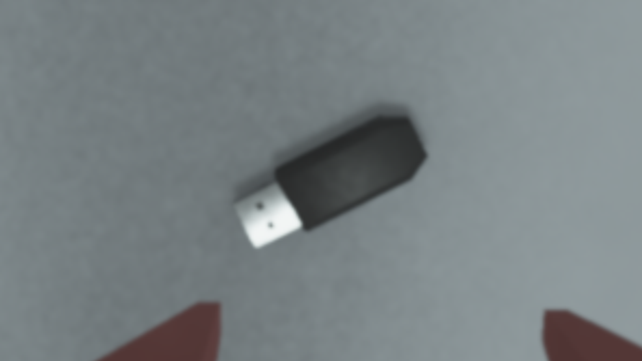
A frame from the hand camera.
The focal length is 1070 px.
> What's the distance from my viewpoint to the USB stick at x=333, y=178? (in cm) Format: JSON
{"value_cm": 24}
> Tell me if the spot at x=455, y=208 is beyond 50 cm from the camera. Format: JSON
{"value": false}
> does the camera sit more than 40 cm from the spot at x=349, y=277
Format: JSON
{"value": false}
> How much is the distance from the spot at x=437, y=275 to the USB stick at x=333, y=178? (in cm) Format: JSON
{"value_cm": 4}
